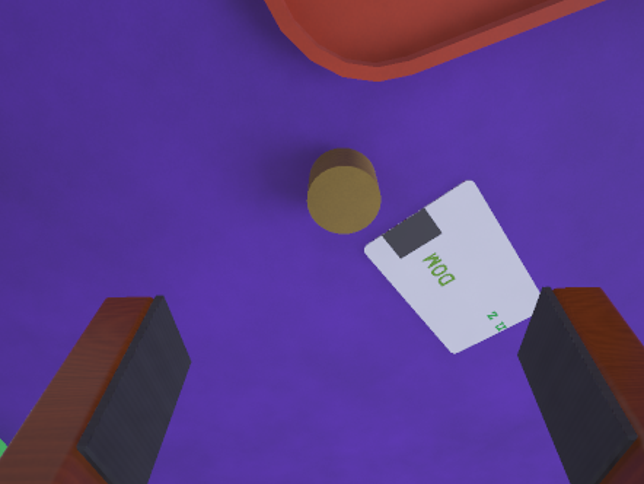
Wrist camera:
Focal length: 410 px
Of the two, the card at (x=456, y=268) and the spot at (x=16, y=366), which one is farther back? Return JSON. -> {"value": "spot at (x=16, y=366)"}
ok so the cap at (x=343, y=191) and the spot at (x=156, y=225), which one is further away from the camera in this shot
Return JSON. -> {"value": "spot at (x=156, y=225)"}
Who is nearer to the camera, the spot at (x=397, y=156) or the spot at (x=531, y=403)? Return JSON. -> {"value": "spot at (x=397, y=156)"}
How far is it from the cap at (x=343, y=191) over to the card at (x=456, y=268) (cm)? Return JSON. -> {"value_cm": 7.3}
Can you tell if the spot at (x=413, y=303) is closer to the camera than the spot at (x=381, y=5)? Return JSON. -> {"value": false}
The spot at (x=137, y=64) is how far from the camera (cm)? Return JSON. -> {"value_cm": 14.6}
